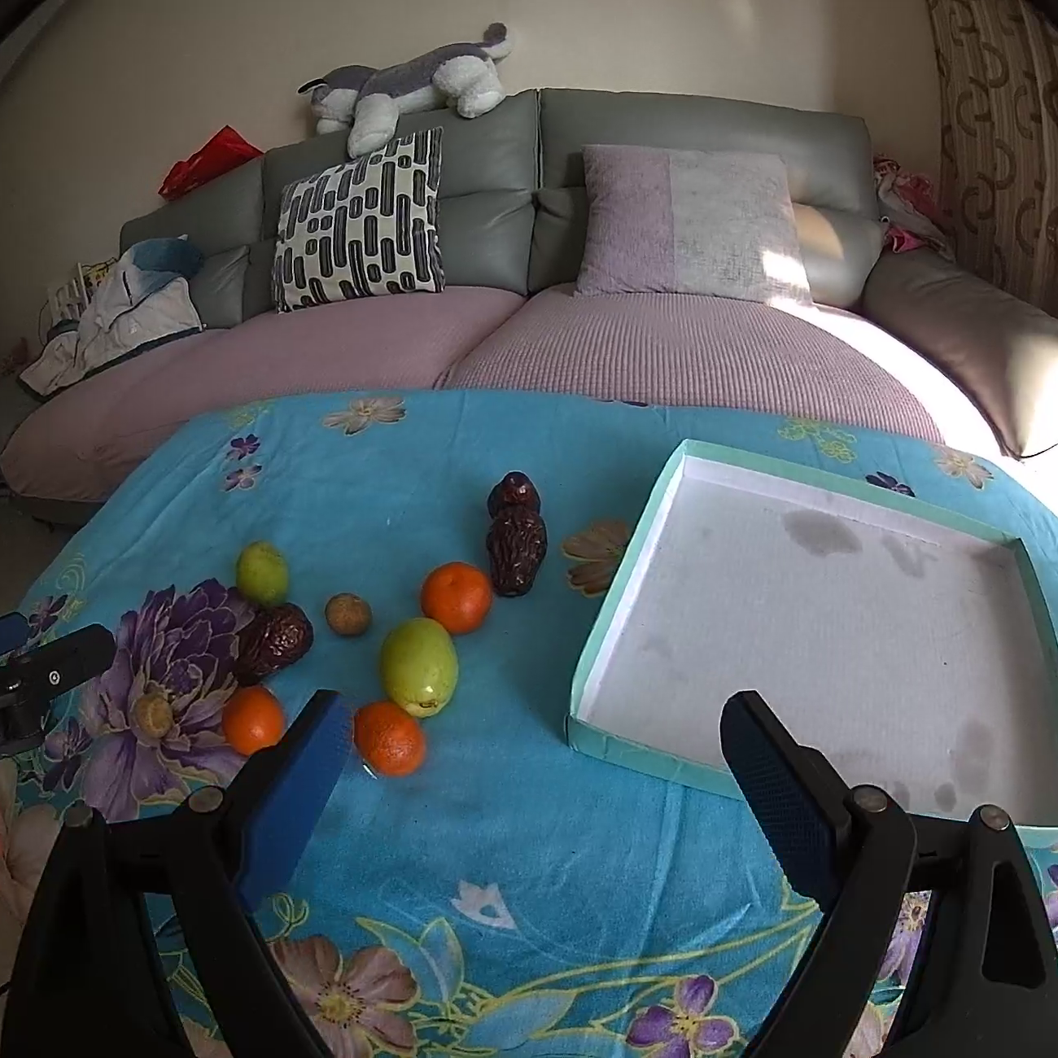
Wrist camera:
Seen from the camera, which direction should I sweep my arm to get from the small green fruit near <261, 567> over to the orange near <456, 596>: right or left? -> Right
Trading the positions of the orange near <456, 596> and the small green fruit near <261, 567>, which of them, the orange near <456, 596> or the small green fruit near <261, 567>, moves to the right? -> The small green fruit
